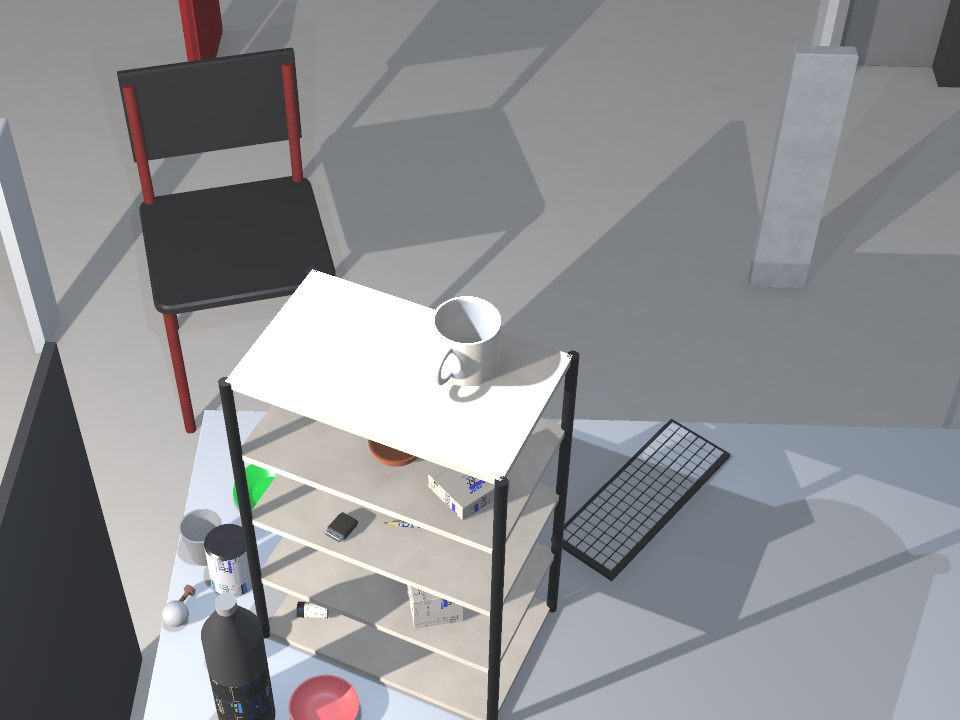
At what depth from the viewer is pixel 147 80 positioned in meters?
3.554

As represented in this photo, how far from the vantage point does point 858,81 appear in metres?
4.982

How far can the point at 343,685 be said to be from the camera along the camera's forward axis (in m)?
2.357

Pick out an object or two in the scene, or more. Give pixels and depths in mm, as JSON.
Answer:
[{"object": "bottle", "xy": [237, 662], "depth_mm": 2149}, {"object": "battery", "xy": [311, 611], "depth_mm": 2431}]

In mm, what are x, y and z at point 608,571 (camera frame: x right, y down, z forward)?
(216, 355, 2518)

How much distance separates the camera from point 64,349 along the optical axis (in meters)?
4.082

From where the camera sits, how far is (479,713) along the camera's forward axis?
91.80 inches

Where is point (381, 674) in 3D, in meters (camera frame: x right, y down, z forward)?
(-0.156, 0.499, 2.377)

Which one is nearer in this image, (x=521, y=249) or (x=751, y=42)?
(x=521, y=249)

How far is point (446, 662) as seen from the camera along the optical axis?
239.4 cm

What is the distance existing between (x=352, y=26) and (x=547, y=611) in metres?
3.164

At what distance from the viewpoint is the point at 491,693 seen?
88.28 inches

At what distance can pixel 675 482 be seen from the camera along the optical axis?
2652mm

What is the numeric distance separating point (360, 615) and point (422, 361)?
1.538 feet

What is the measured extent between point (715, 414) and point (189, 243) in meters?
1.428

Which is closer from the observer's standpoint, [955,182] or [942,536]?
[942,536]

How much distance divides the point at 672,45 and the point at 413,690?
10.721 feet
